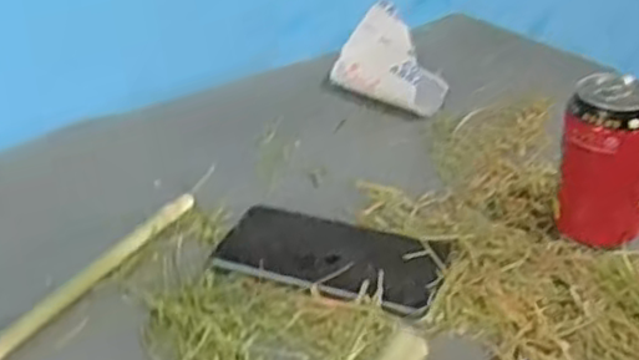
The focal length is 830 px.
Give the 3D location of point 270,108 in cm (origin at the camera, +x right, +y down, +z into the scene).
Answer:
(-4.6, -6.8, 79.9)

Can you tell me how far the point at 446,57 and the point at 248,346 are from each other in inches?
18.15

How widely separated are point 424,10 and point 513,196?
2.939ft

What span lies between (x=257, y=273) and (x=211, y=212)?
0.093 m

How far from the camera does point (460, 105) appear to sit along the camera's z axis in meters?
0.780

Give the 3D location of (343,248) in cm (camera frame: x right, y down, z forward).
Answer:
(1.7, 4.9, 59.2)

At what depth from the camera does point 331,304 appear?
55.0 cm

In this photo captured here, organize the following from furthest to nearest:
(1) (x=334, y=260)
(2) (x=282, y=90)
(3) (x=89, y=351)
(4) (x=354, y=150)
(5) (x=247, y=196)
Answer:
(2) (x=282, y=90) → (4) (x=354, y=150) → (5) (x=247, y=196) → (1) (x=334, y=260) → (3) (x=89, y=351)

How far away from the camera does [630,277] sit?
0.559 meters

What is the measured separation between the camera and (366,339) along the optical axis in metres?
0.526

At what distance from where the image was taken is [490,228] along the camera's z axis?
0.616 meters

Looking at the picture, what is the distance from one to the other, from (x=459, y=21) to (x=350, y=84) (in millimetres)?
201

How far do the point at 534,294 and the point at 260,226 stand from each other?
203mm

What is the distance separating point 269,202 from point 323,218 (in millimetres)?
48

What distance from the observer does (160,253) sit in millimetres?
613

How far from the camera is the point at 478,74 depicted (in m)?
0.840

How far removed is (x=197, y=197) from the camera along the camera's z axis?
669mm

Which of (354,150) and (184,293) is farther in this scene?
(354,150)

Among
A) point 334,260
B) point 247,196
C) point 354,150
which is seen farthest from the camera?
point 354,150

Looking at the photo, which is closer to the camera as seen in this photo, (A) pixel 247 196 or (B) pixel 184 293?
(B) pixel 184 293

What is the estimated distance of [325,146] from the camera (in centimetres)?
73.4

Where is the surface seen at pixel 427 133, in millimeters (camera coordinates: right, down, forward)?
(98, -42, 754)

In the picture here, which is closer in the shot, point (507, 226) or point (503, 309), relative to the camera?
point (503, 309)
